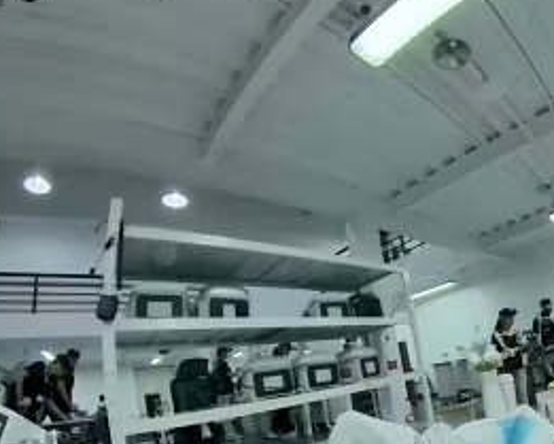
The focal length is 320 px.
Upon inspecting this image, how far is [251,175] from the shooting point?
300.7 cm

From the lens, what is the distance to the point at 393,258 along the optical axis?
597.5cm

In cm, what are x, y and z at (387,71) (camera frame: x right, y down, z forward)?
(66.1, -105.5, 213.5)

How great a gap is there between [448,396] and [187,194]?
568.2cm

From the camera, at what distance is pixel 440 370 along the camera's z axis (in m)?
5.286

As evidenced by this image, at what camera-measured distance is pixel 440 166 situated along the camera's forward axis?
3019 mm

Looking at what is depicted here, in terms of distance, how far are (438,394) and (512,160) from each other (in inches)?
192.32

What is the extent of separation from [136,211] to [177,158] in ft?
1.683

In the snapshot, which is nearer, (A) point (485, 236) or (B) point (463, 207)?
(B) point (463, 207)

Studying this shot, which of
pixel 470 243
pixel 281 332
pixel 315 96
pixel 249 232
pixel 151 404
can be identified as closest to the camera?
pixel 151 404

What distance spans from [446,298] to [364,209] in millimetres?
3552

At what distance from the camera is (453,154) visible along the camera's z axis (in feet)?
9.305

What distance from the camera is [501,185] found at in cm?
322.4

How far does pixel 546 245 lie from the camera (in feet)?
13.313

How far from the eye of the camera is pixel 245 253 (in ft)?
6.561

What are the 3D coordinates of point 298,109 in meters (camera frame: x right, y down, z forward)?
(0.125, -0.836, 2.531)

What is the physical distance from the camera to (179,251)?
1908 millimetres

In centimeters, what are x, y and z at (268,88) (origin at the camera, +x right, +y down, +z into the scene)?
(-9.3, -91.3, 235.7)

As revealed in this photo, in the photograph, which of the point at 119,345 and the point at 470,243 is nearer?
the point at 119,345

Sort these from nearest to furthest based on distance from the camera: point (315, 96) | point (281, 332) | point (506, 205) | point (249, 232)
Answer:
point (281, 332)
point (315, 96)
point (249, 232)
point (506, 205)

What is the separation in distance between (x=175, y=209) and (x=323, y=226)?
55.56 inches

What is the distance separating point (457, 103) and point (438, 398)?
551.3 cm

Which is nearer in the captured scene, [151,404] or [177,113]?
[151,404]
